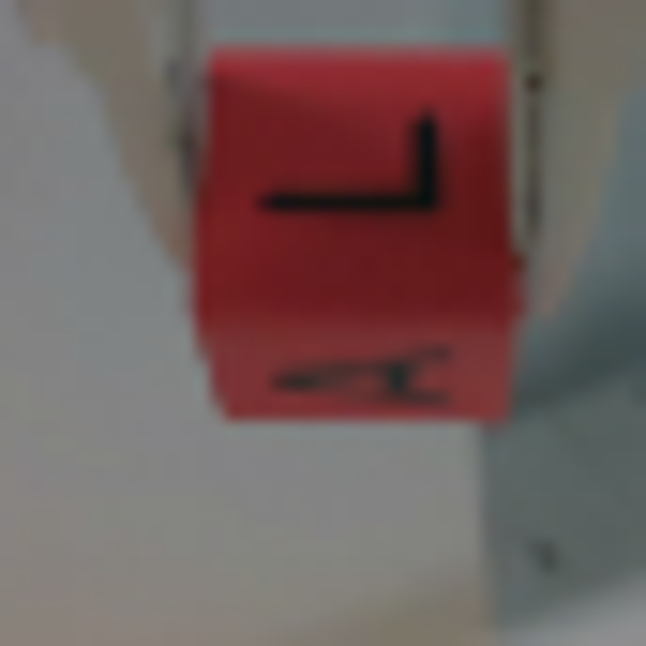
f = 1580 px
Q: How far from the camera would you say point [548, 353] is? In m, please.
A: about 0.898 meters
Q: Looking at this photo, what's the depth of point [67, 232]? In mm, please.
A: about 306 millimeters
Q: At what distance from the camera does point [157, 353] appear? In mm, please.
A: about 327 millimeters
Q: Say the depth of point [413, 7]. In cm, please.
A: about 30.8 centimeters
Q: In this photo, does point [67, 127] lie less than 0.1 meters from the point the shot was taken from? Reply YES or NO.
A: NO
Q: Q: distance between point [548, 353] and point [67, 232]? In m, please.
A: about 0.619 meters
